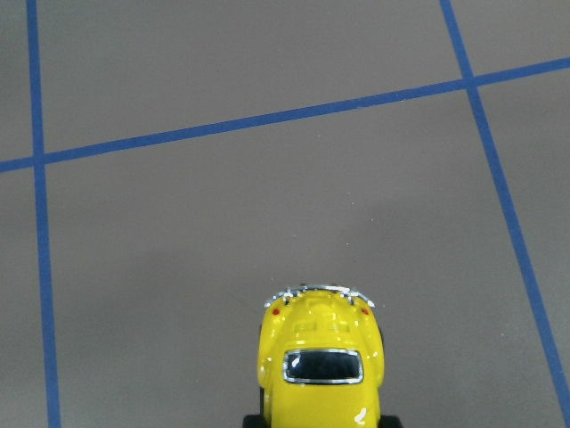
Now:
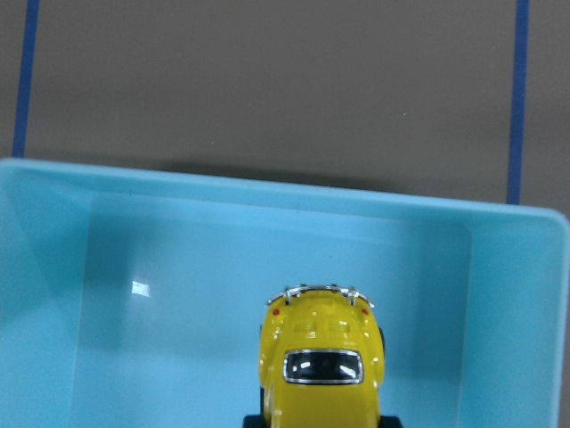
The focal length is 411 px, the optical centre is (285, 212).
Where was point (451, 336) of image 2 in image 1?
out of view
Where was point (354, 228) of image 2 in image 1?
out of view
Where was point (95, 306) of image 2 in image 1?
out of view
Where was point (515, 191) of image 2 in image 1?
out of view
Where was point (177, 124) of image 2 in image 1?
out of view
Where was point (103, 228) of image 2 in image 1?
out of view
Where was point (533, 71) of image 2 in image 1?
[535, 337]
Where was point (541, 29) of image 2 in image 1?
[528, 294]
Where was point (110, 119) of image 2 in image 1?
out of view
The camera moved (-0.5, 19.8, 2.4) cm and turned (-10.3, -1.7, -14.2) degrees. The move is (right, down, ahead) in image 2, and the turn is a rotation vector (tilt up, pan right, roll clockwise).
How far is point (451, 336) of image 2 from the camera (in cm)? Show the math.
Match in image 1: out of view, so can't triangulate
Depth ≈ 31.6 cm
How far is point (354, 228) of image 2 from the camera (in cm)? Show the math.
Match in image 1: out of view, so can't triangulate
Depth ≈ 32.2 cm
